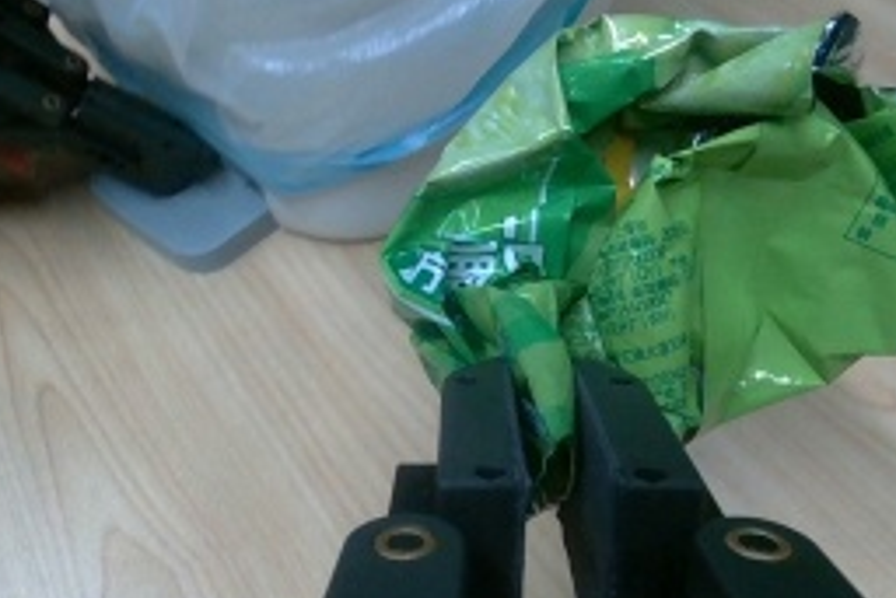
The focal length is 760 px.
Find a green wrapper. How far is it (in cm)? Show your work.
Location: (715, 218)
Endpoints: (688, 22), (816, 385)
Apparent span = √((816 − 688)² + (385 − 22)²) = 385 px
Real span ≈ 6.3 cm
Distance from the camera = focal length × real span / apparent span = 760 × 6.3 / 385 = 12.4 cm
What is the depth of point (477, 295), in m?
0.118
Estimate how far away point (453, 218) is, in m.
0.127
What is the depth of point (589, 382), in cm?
9.6
